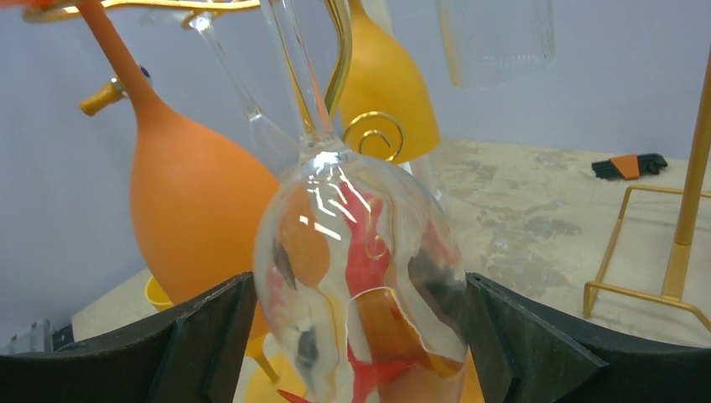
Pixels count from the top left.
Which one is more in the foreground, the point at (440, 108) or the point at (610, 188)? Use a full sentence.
Of the two, the point at (440, 108) and the point at (610, 188), the one nearest the camera is the point at (610, 188).

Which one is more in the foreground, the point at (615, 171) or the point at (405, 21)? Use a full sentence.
Of the two, the point at (615, 171) and the point at (405, 21), the one nearest the camera is the point at (615, 171).

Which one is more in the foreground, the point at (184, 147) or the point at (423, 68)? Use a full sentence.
Of the two, the point at (184, 147) and the point at (423, 68), the one nearest the camera is the point at (184, 147).

